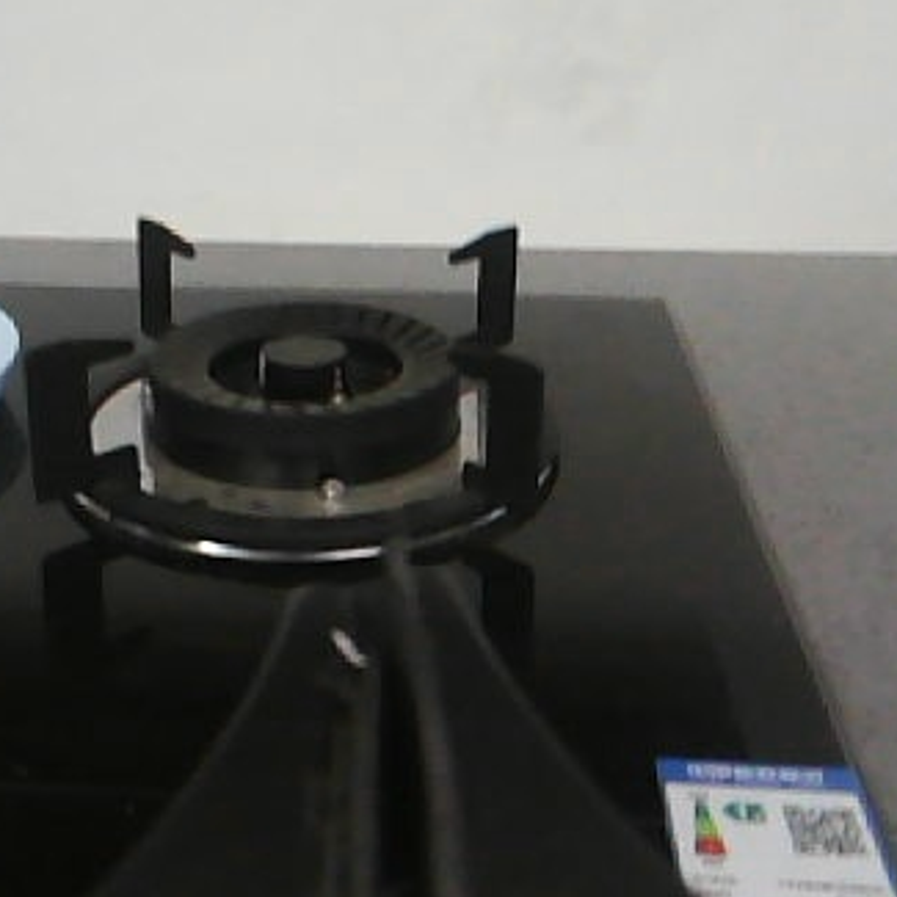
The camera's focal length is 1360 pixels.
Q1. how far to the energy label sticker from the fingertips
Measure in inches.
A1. roughly 8 in

